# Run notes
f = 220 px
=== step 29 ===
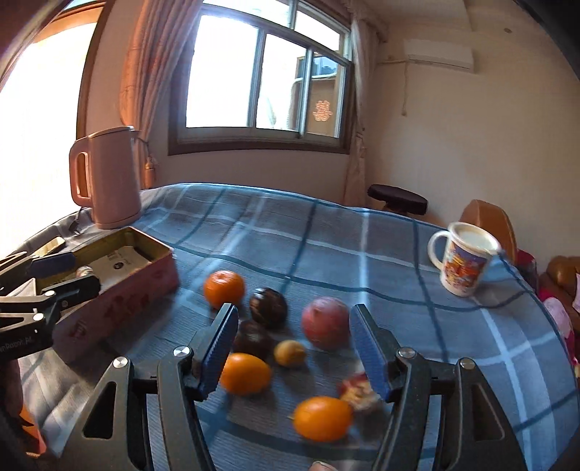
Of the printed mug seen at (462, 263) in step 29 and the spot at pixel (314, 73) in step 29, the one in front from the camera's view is the printed mug seen at (462, 263) in step 29.
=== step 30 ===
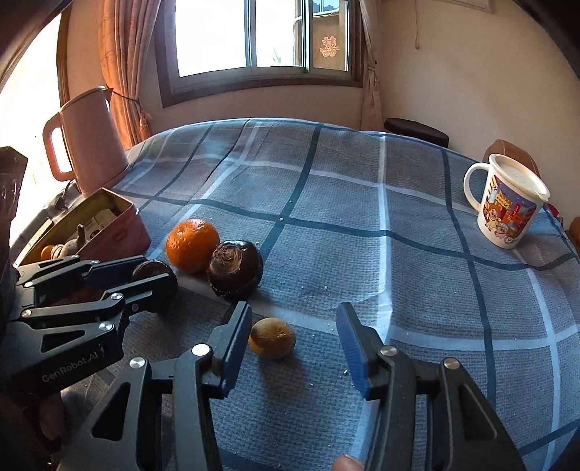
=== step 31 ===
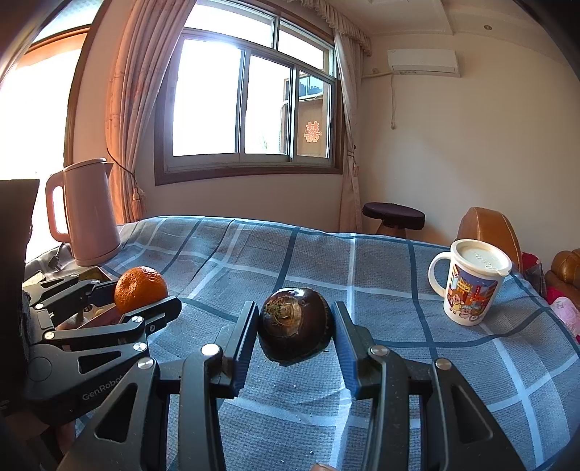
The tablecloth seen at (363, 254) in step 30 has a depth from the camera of 18.6 cm.
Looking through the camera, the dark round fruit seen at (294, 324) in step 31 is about 10.4 cm away.
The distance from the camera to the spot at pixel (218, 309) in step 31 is 26.1 cm.
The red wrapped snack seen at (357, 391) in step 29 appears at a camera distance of 13.2 cm.
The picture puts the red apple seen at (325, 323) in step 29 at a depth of 18.1 cm.
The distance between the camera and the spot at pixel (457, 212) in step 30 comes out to 24.0 cm.
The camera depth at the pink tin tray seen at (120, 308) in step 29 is 17.9 cm.
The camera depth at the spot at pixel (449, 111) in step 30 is 141.3 cm.
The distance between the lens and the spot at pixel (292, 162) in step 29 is 169.8 cm.
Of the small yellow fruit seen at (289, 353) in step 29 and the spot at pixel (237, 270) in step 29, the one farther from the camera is the spot at pixel (237, 270) in step 29.
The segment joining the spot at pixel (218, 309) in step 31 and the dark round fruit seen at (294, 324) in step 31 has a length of 18.7 cm.
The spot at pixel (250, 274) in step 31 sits 33.4 cm from the camera.
